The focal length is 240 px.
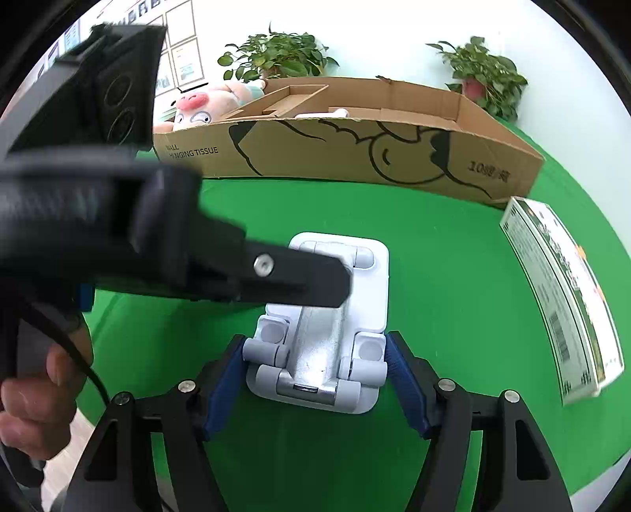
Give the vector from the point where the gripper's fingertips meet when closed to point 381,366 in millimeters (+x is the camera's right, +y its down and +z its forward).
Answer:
(29, 6, -27)

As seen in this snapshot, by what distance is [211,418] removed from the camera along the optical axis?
62 mm

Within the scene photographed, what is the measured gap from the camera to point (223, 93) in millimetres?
226

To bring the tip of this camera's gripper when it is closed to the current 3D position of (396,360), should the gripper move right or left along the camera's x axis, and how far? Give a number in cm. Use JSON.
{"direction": "right", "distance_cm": 3.3}

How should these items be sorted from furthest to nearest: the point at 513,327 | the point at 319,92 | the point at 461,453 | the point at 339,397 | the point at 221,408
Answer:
the point at 319,92 > the point at 513,327 > the point at 339,397 > the point at 221,408 > the point at 461,453

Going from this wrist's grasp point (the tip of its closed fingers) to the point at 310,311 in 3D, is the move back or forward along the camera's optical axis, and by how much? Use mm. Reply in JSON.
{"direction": "back", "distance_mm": 21}

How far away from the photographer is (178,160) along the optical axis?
0.770ft

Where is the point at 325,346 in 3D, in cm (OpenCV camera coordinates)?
(0.5, 3.2, 10.2)

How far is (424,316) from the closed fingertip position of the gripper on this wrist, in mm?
66

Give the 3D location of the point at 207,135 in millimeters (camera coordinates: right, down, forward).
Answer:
(-111, -142, 202)

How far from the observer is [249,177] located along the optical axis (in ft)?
0.81

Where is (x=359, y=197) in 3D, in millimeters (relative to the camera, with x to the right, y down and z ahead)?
(40, -69, 210)

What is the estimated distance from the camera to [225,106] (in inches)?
9.00

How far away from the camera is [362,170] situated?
8.28 inches

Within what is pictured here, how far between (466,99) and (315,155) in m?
0.39

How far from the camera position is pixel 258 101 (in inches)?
11.09

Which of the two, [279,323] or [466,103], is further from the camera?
[466,103]

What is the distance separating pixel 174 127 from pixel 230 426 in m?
0.32

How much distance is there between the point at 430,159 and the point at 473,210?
6.8 centimetres

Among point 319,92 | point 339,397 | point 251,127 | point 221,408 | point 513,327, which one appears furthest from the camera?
point 319,92

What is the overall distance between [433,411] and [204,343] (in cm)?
12.5

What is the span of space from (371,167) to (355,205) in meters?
0.04

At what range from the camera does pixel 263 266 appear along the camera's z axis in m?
0.07

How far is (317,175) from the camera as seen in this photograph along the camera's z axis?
0.23 m

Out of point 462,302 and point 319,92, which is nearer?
point 462,302

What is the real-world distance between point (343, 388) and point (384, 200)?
167mm
